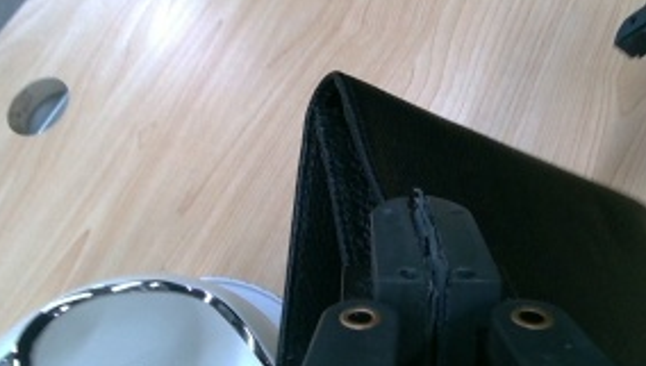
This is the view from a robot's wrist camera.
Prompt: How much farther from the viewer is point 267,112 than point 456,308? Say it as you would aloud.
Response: Thirteen inches

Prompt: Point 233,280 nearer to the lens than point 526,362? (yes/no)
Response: No

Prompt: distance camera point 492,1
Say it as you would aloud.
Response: Thirteen inches

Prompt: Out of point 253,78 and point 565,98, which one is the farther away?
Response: Point 253,78

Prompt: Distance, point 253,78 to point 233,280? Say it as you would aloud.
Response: Seven inches

